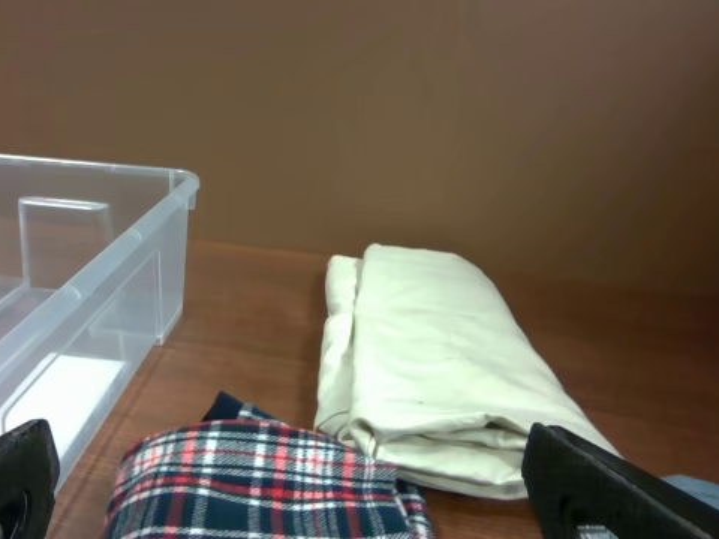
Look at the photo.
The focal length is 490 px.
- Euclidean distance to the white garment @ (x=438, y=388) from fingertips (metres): 0.255
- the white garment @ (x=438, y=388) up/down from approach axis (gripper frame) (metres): 0.139 down
